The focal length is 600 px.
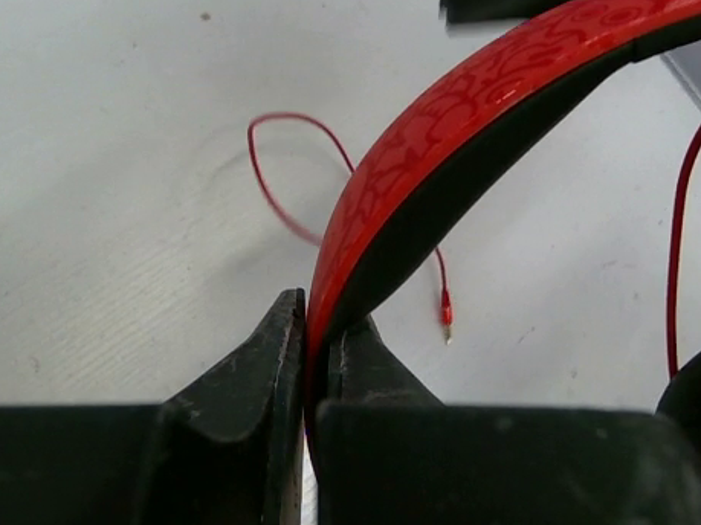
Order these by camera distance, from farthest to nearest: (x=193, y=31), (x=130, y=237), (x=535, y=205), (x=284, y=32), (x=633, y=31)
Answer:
(x=535, y=205) → (x=284, y=32) → (x=193, y=31) → (x=130, y=237) → (x=633, y=31)

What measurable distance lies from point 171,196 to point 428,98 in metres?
0.300

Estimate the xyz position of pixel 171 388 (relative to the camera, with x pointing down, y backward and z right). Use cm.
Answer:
(7.3, -35.1, -10.4)

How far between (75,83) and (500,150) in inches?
13.65

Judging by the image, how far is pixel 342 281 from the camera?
4.03 inches

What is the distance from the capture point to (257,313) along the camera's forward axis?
380mm

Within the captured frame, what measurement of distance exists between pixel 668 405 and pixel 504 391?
279 mm

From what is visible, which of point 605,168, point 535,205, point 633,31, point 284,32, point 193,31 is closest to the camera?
point 633,31

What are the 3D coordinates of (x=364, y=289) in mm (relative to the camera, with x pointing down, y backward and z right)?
(5, -106, 2)

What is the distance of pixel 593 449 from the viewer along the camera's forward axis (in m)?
0.034

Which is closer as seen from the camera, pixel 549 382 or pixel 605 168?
pixel 549 382

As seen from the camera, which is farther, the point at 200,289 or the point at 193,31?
the point at 193,31

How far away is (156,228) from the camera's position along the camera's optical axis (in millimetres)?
368

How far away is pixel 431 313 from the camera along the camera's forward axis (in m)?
0.429

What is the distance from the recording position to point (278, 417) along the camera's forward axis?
3.18 inches

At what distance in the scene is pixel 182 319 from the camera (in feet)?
1.186

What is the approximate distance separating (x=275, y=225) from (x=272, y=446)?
0.330 m

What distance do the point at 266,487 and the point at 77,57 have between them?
377mm

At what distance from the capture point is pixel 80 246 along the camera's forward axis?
348 millimetres

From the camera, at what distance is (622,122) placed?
0.557 metres

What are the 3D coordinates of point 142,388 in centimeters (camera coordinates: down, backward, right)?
(7.2, -34.4, -11.9)

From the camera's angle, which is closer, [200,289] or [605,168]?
[200,289]

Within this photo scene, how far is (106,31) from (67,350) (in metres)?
0.206
